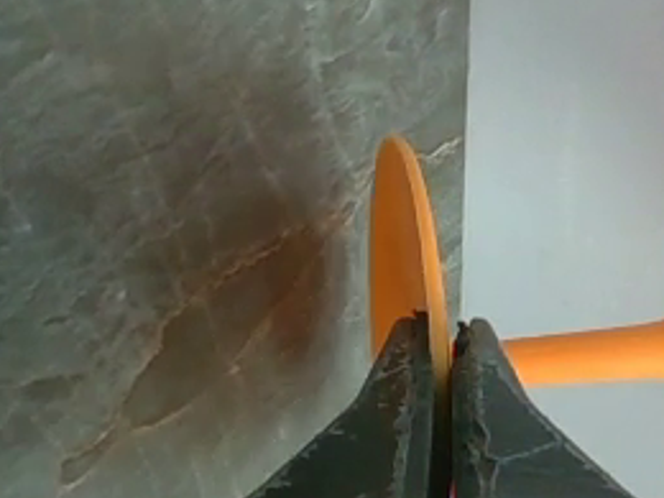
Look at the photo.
Q: What's nearer the camera in this picture, the spot at 233,323 or the spot at 358,256?
A: spot at 233,323
Q: Which sits further from the lens, the spot at 512,269 or the spot at 363,243?
A: spot at 512,269
Q: Tell me if the spot at 292,54 is nearer to the camera than 410 mm. (Y/N)
A: Y
Q: How far away does the spot at 647,307 sit from the point where this was shot? (Unit: mm) Leave out the unit.
A: 257
Q: The spot at 333,29: less than 400 mm from camera? (Y/N)
A: Y
Q: distance from the spot at 233,323 to the spot at 512,269? (Unit: mm) Leave out the unit.
A: 122
Q: How long would a straight line from the spot at 292,54 to the spot at 333,29 be? (Unit: mm) Leave out the unit.
A: 13
Q: Could you tell me how far apart the spot at 358,256 and the spot at 647,307 really are? (Unit: mm) Leave out the unit.
A: 96
